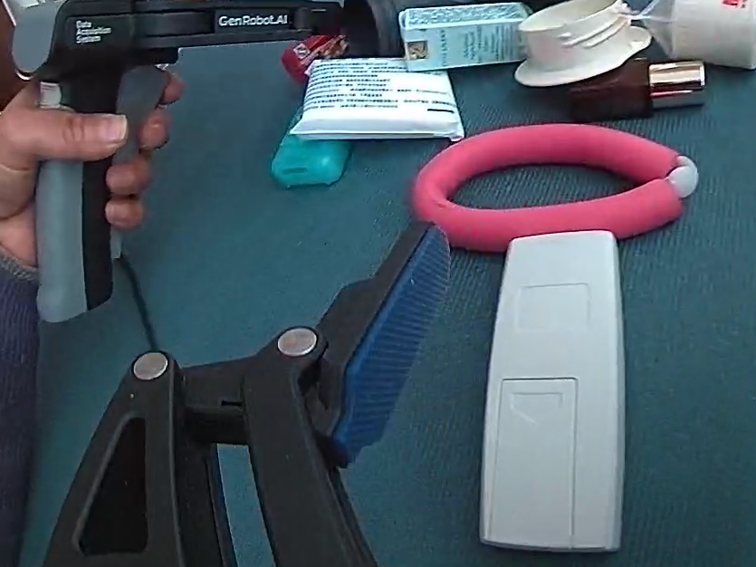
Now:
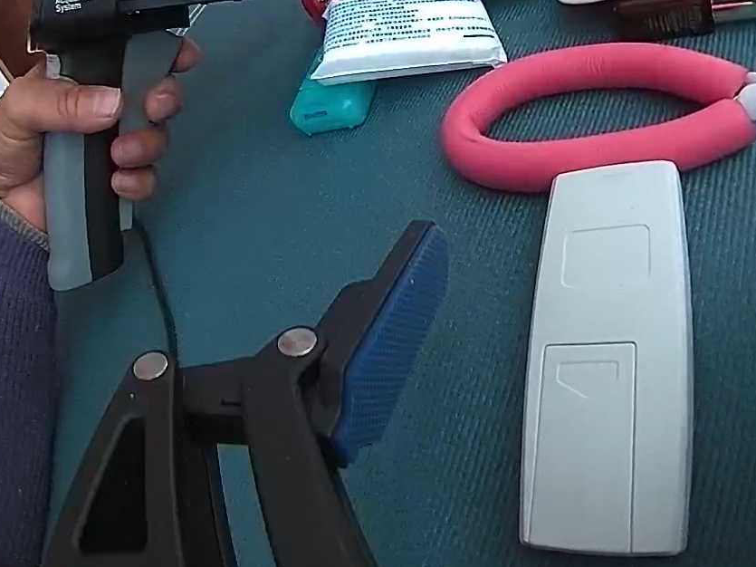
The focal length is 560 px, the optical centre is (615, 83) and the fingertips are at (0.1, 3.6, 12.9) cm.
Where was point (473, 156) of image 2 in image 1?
[440, 218]
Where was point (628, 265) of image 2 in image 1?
[572, 316]
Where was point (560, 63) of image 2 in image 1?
[516, 139]
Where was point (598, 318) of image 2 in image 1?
[545, 358]
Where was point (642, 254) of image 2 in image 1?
[583, 307]
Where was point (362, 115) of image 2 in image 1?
[337, 173]
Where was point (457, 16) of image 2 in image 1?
[424, 90]
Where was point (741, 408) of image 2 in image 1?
[664, 433]
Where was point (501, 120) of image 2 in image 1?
[463, 187]
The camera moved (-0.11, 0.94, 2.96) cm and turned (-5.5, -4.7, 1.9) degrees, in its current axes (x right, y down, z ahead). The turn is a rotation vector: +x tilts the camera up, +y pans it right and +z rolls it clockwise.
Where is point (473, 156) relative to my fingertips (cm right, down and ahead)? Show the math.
Match in image 1: (440, 218)
Lens distortion: too large to triangulate
Depth by eye ≈ 17.3 cm
Right of the camera = (x − centre x) × depth ÷ focal length = (473 − 615) × 17.3 ÷ 560 = -4.4 cm
Down from the camera = (y − centre y) × depth ÷ focal length = (156 − 83) × 17.3 ÷ 560 = 2.3 cm
Offset = (right, down, depth) − fingertips = (-4.4, 2.3, 17.3) − (0.1, 3.6, 12.9) = (-4.5, -1.3, 4.4) cm
Between the fingers? no
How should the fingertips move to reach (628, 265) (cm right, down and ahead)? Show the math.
Match in image 1: (572, 316)
Lens distortion: too large to triangulate
Depth by eye ≈ 13.2 cm
Right of the camera ≈ 0.3 cm
Down from the camera ≈ 4.5 cm
Offset = (right, down, depth) − fingertips = (0.3, 4.5, 13.2) − (0.1, 3.6, 12.9) = (0.2, 0.9, 0.3) cm
Between the fingers? yes
